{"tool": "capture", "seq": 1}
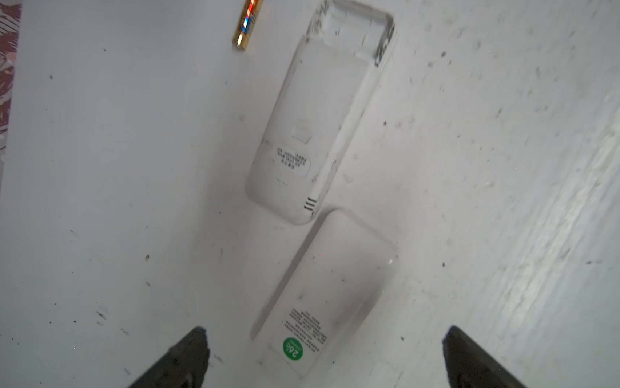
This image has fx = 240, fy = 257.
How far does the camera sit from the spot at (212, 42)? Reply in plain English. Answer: In camera coordinates, the spot at (212, 42) has a depth of 0.198 m.
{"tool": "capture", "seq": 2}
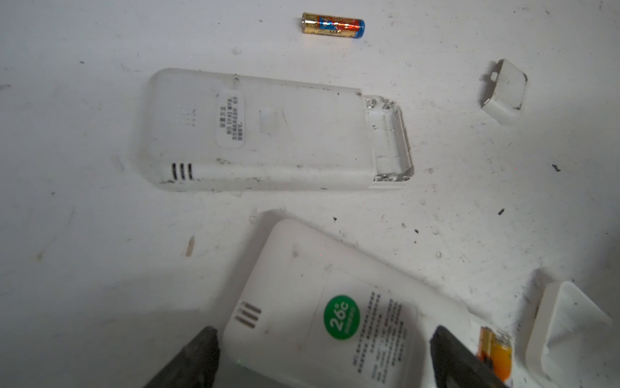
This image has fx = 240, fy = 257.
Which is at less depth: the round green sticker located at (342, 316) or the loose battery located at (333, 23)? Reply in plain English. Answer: Of the round green sticker located at (342, 316) and the loose battery located at (333, 23), the lower depth value goes to the round green sticker.
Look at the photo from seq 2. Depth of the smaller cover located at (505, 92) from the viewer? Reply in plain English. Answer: Looking through the camera, the smaller cover located at (505, 92) is about 0.173 m away.
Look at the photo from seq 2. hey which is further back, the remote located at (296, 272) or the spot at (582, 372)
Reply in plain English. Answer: Between the remote located at (296, 272) and the spot at (582, 372), the greater distance from the camera belongs to the spot at (582, 372).
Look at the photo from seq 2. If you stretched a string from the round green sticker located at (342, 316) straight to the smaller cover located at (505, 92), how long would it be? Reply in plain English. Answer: Between the round green sticker located at (342, 316) and the smaller cover located at (505, 92), the distance is 0.191 m.
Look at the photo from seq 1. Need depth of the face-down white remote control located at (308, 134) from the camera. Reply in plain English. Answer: In camera coordinates, the face-down white remote control located at (308, 134) has a depth of 0.154 m.
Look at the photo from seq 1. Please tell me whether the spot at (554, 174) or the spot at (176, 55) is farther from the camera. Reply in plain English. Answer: Between the spot at (554, 174) and the spot at (176, 55), the one lying at greater depth is the spot at (176, 55).
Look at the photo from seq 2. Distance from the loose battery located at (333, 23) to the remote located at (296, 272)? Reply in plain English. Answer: Measured in 3D, the distance from the remote located at (296, 272) to the loose battery located at (333, 23) is 0.147 m.
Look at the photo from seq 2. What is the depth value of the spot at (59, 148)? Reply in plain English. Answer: The camera is separated from the spot at (59, 148) by 0.111 m.
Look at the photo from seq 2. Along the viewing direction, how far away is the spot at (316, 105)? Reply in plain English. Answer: The spot at (316, 105) sits 0.127 m from the camera.
